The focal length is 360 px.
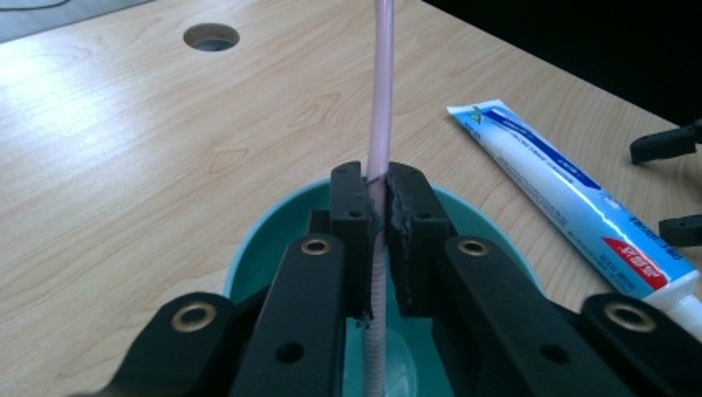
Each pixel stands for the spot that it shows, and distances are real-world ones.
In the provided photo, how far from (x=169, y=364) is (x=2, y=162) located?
0.818ft

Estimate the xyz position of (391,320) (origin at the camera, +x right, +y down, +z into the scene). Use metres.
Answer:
(0.020, 0.061, 0.181)

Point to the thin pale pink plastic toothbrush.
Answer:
[381,116]

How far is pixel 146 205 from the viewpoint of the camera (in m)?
0.212

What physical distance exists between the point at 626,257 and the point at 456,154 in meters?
0.127

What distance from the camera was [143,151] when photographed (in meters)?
0.235

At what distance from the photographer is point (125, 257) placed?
0.627 ft

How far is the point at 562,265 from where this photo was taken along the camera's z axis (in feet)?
0.757

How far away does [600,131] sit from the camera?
0.328 m

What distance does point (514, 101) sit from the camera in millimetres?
336

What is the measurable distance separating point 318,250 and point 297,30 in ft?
1.094

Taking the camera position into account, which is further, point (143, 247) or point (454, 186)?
point (454, 186)

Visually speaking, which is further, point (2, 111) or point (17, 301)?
point (2, 111)

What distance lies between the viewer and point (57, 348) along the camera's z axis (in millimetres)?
161

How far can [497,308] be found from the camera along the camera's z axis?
60 millimetres

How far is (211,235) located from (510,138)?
0.717 ft

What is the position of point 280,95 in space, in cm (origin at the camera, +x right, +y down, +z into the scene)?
(-5.7, -8.4, 29.1)

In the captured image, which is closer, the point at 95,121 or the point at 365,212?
the point at 365,212
